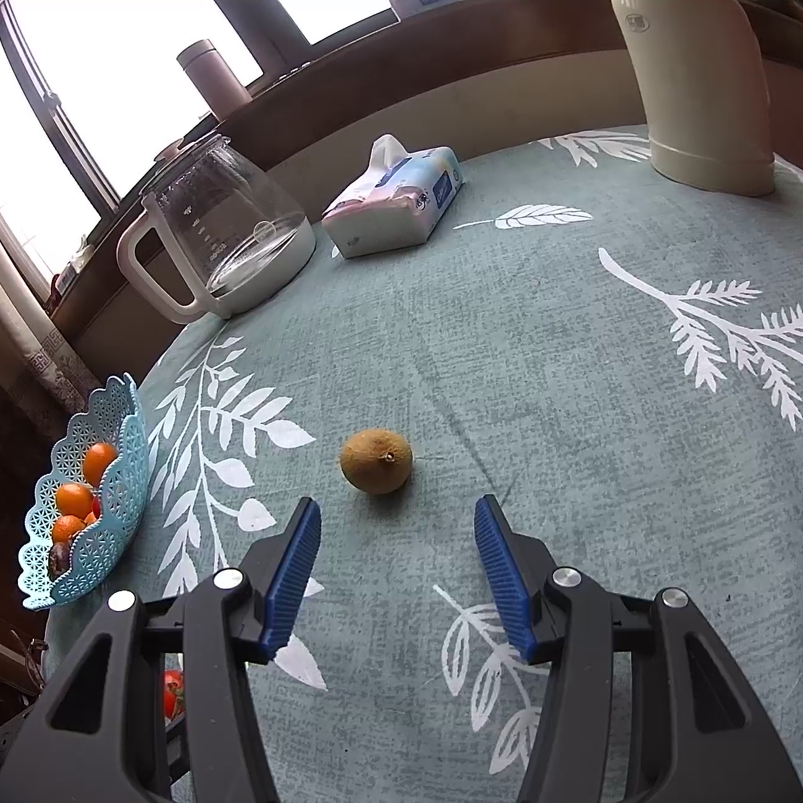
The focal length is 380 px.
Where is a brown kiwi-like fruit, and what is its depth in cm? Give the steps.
Pixel: (375, 458)
Endpoints: (340, 461), (412, 461)
Size in pixels = 412 - 340 = 72 px
True size ≈ 2.9 cm
Distance = focal length · true size / size in pixels = 380 · 2.9 / 72 = 15.3 cm
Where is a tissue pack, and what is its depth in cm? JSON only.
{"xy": [392, 207], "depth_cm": 26.9}
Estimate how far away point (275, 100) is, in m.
0.393
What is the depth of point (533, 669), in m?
0.090
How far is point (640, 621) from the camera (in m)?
0.062
